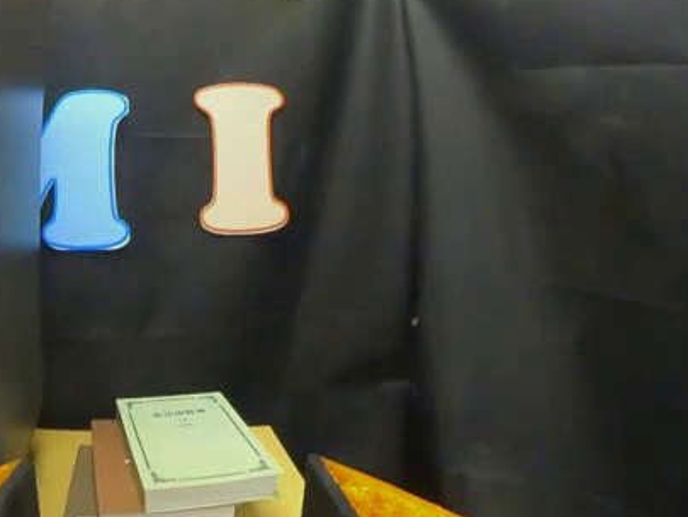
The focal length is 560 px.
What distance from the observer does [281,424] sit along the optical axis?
1.06m

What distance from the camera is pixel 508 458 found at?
34.31 inches

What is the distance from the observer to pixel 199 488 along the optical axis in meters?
0.56

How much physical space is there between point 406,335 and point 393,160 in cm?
37.3

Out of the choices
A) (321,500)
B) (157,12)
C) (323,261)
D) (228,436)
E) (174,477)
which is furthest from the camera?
(323,261)

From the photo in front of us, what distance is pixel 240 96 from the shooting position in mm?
923

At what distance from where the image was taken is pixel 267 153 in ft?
3.13

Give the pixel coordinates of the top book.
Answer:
(196, 451)

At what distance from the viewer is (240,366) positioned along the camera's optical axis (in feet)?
3.25

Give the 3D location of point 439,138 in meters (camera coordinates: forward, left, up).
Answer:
(0.973, -0.185, 0.243)

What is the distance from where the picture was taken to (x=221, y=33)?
0.90m

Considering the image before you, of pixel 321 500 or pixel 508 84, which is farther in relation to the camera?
pixel 508 84

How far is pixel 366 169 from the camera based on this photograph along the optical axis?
3.355 feet

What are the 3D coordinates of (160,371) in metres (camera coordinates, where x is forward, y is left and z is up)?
(0.915, 0.322, -0.236)

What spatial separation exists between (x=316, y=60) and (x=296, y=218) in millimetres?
349

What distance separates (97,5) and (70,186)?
1.249 ft

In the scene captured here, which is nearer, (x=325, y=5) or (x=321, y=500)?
(x=321, y=500)

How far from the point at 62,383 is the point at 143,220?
14.24 inches
